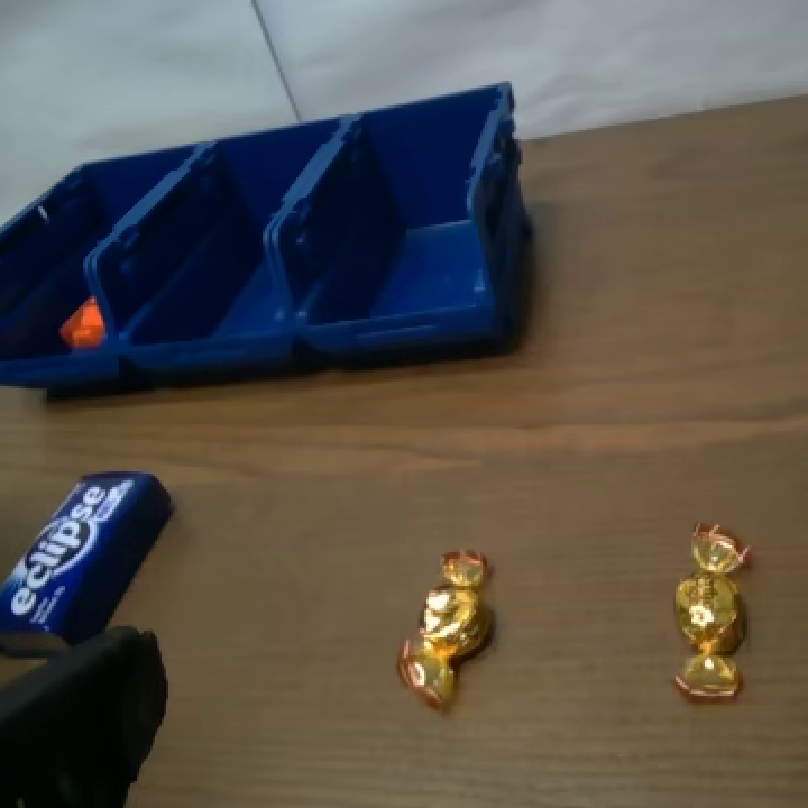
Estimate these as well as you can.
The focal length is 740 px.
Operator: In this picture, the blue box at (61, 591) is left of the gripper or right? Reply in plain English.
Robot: To grasp the blue box at (61, 591), the jaws have to slide left.
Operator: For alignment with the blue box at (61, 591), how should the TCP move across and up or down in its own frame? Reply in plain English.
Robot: To center the blue box at (61, 591) on the tool axis, the gripper moves 6.7 inches left and 4.6 inches down.
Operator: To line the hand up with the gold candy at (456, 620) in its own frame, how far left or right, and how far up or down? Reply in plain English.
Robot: To center the gold candy at (456, 620) on the tool axis, the gripper moves 0.8 inches left and 4.0 inches down.
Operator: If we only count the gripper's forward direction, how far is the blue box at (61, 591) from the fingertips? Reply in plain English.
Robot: Counting only the direction the gripper points, the blue box at (61, 591) is ahead of the jaw tips by 5.2 inches.
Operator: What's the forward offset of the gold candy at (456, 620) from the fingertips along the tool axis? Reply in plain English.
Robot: Moving straight along its axis, the tool tip reaches the level of the gold candy at (456, 620) after 4.2 inches.
